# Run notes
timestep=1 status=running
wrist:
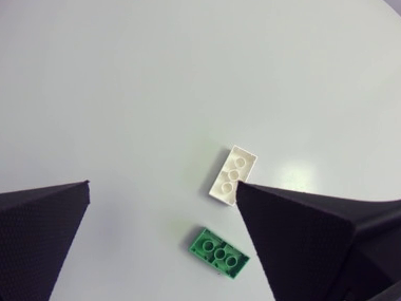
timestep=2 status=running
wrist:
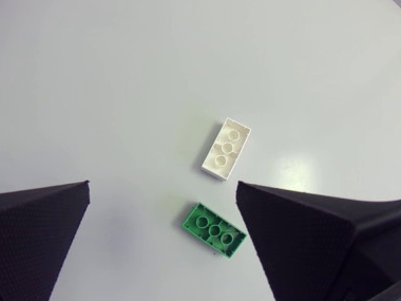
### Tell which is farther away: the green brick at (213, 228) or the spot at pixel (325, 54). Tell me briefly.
I think the spot at pixel (325, 54).

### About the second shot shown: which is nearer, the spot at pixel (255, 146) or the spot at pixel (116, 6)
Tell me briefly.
The spot at pixel (255, 146).

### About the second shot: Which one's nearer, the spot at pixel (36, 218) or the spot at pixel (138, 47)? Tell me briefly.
Pretty sure it's the spot at pixel (36, 218).

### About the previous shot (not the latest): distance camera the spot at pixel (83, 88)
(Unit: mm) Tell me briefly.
The spot at pixel (83, 88) sits about 313 millimeters away.

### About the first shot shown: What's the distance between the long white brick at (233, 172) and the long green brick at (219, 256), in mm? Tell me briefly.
Roughly 96 millimeters in a straight line.

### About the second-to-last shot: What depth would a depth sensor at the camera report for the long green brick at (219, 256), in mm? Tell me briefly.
252 millimeters from the camera.

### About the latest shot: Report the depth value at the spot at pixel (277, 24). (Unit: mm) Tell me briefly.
I'd say 333 millimeters.

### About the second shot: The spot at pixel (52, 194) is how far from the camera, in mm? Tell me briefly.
Around 75 millimeters.

